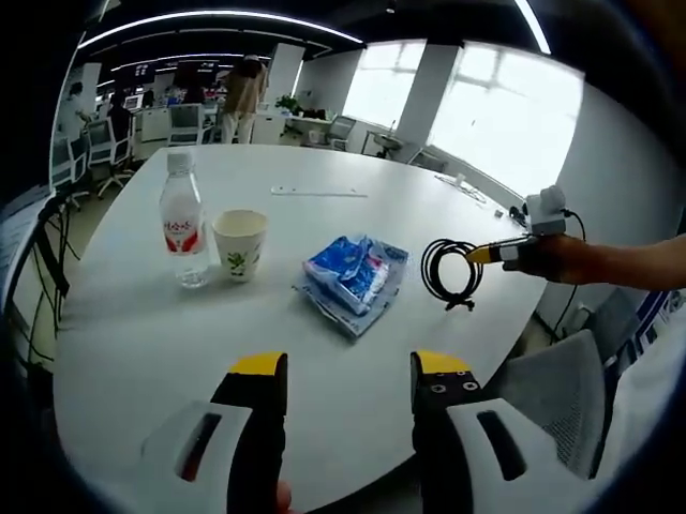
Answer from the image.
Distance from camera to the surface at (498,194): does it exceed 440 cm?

No.

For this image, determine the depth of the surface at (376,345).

~26.3 cm.

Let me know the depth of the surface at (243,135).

~217.8 cm.

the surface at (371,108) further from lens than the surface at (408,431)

Yes.

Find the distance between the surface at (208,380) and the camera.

~16.5 cm.

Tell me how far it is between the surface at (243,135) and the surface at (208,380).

~275.6 cm.

